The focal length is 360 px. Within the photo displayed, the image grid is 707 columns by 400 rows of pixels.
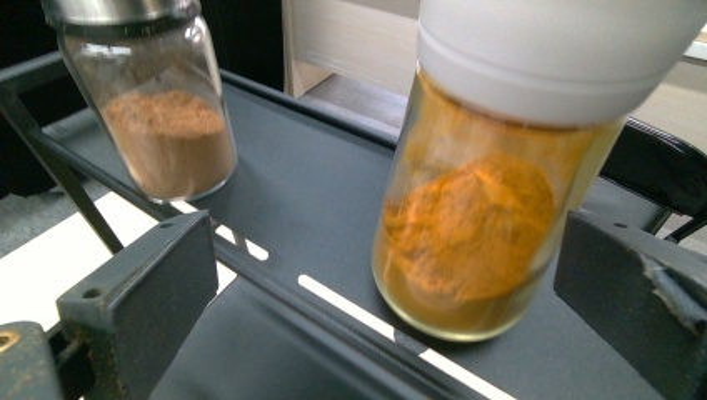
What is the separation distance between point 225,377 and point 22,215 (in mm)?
1343

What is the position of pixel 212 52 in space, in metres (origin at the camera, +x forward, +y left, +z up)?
(0.163, 0.063, 0.067)

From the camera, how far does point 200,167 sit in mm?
179

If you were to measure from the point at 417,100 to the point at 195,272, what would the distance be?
0.076m

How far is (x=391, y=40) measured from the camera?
1.562 m

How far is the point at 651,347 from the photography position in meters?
0.068

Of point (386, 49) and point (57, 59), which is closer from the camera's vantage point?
point (57, 59)

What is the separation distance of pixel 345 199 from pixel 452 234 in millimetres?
95

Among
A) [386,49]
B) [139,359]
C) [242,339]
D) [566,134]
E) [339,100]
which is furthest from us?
[339,100]

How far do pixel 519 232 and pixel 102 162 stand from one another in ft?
0.717

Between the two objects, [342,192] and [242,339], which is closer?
[342,192]

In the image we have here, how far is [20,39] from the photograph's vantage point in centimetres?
98.7

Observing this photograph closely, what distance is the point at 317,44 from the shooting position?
5.777 feet

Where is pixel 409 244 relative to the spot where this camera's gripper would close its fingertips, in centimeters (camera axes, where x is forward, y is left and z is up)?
(1.3, -1.1, -0.9)

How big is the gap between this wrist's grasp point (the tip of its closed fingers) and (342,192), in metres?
0.093

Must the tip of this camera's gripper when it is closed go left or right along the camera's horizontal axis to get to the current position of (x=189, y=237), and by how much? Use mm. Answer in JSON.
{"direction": "left", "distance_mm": 45}

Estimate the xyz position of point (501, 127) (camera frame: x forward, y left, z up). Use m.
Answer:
(0.091, -0.037, 0.018)

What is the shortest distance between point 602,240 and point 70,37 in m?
0.181

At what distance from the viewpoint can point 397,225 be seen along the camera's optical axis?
128 millimetres

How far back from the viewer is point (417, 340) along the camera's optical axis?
0.147m

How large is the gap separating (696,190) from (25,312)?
103.9cm

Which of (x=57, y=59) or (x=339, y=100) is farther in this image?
(x=339, y=100)

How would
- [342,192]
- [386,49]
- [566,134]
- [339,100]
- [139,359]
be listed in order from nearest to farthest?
[139,359] → [566,134] → [342,192] → [386,49] → [339,100]

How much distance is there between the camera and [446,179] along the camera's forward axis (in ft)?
0.350

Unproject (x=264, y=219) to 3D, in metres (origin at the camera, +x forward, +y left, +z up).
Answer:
(0.187, 0.046, -0.010)

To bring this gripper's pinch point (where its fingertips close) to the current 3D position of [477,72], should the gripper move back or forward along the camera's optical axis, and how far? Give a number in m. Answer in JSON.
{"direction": "back", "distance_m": 0.027}

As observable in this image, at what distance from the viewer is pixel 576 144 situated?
0.301 ft
